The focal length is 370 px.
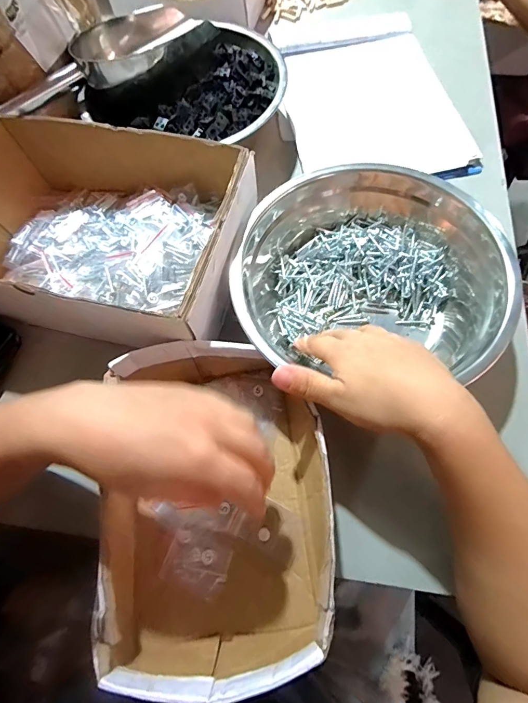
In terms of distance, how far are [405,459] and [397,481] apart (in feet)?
0.07

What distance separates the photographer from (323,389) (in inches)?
10.70

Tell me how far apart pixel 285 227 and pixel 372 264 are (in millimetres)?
102

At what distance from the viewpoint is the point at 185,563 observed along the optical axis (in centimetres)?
31.5

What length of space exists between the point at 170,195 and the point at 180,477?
0.32 m

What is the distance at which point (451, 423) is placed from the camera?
9.06 inches

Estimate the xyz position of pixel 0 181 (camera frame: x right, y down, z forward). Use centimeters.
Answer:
(-28.8, -18.7, 41.2)

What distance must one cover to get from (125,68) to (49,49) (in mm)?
84

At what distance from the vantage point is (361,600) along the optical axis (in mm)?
468

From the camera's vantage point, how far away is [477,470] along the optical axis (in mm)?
225

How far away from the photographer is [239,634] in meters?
0.29

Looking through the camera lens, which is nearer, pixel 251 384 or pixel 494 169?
pixel 251 384

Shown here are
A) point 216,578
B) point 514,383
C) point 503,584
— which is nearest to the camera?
point 503,584

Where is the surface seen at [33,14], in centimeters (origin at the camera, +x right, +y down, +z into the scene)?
(-24.3, -35.6, 39.3)

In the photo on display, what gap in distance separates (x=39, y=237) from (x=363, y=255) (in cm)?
36.9

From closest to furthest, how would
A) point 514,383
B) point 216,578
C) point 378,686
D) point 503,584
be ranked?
point 503,584 → point 216,578 → point 514,383 → point 378,686

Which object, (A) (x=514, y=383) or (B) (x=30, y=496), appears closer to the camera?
(B) (x=30, y=496)

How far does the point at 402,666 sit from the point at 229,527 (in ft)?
0.97

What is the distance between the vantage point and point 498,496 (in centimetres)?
22.5

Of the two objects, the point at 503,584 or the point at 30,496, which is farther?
the point at 30,496

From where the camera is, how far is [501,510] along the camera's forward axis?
225 mm

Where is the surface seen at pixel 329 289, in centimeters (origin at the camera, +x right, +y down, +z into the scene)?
(7.0, -6.6, 39.5)

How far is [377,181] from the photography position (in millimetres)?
380
